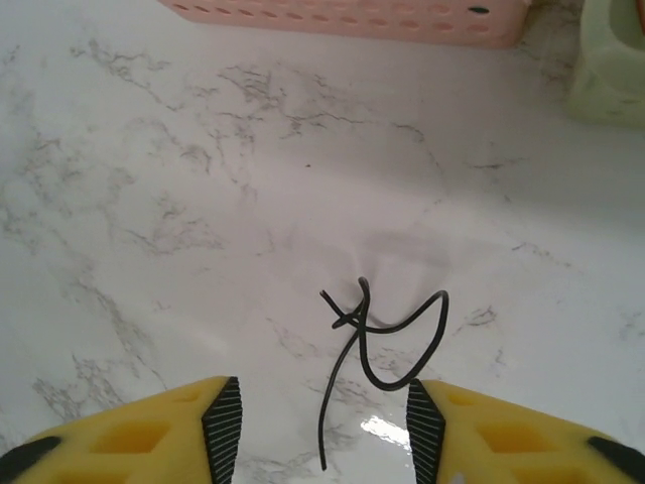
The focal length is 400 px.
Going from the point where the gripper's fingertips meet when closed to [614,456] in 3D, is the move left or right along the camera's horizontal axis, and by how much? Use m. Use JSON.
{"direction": "right", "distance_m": 0.044}

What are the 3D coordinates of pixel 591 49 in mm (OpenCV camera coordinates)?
(67, -49, 99)

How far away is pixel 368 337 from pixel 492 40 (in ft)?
0.494

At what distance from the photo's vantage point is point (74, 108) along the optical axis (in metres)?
0.293

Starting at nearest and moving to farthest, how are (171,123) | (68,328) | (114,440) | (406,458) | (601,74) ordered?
(114,440) < (601,74) < (406,458) < (171,123) < (68,328)

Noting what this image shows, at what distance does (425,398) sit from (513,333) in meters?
0.118

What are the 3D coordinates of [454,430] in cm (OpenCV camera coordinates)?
(2.3, 3.2, 6.8)

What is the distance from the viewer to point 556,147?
0.174 meters

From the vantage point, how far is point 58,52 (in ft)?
0.981

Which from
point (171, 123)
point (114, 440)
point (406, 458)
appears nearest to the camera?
point (114, 440)

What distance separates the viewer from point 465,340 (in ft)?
0.623

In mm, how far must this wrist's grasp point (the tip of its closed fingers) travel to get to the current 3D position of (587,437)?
52

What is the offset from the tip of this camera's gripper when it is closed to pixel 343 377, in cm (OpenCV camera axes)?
(1.1, 3.6, 12.1)

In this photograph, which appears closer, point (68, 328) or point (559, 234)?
point (559, 234)

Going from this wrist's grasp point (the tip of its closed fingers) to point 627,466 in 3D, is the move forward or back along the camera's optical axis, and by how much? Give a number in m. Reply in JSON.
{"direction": "back", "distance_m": 0.036}

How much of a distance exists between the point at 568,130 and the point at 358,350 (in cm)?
14.3

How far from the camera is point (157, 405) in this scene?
7.5cm

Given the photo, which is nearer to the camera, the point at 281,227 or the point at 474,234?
the point at 474,234

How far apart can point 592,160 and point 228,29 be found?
0.209 m

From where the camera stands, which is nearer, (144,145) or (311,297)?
(311,297)

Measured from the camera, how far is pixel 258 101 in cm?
23.2

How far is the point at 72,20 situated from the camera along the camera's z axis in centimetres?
29.3

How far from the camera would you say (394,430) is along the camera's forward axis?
8.01 inches

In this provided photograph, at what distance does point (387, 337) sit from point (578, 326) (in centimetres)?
8.6

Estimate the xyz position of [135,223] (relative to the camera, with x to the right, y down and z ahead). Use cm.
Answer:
(-12.8, -1.5, 27.0)

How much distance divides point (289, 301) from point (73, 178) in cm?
19.9

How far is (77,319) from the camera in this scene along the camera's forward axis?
0.295 m
